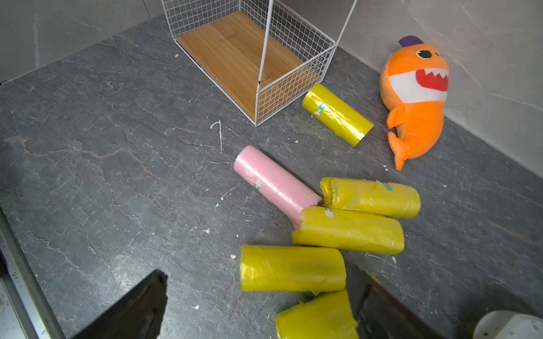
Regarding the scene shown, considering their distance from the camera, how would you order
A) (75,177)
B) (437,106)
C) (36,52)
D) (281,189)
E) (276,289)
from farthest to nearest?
(36,52) → (437,106) → (75,177) → (281,189) → (276,289)

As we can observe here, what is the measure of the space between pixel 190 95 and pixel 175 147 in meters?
0.115

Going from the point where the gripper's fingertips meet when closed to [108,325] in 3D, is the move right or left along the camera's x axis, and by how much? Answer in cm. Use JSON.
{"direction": "left", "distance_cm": 5.0}

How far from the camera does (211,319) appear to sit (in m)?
0.243

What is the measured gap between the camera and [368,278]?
0.268 feet

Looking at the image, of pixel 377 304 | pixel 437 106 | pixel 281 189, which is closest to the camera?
pixel 377 304

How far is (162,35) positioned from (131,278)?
48.6cm

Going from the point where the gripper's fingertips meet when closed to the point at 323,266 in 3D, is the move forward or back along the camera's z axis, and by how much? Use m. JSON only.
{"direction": "forward", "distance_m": 0.144}

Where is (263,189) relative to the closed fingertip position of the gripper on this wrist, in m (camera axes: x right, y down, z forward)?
(0.002, -0.023, 0.190)

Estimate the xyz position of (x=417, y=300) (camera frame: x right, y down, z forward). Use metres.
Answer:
(0.222, 0.174, 0.271)

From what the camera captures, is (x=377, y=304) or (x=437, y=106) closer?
(x=377, y=304)

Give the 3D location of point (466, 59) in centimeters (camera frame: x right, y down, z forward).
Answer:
(39.8, -19.9, 36.8)

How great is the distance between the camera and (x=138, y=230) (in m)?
0.278

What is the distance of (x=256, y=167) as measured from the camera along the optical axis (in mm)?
289

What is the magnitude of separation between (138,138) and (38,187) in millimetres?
154

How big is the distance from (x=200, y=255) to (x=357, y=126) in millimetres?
322

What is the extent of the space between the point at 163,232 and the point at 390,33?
589mm

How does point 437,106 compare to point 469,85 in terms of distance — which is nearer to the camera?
point 437,106

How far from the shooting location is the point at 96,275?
9.92 inches

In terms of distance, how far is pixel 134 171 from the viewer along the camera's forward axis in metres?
0.313

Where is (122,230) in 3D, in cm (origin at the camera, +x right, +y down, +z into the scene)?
(-20.2, 8.3, 27.6)

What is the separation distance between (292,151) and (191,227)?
0.209m

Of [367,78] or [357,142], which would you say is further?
[367,78]

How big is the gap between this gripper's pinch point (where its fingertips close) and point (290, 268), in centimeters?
15.6

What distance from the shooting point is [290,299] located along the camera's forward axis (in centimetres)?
25.9

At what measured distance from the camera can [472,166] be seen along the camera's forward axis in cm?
37.4

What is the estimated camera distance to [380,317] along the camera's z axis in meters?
0.072
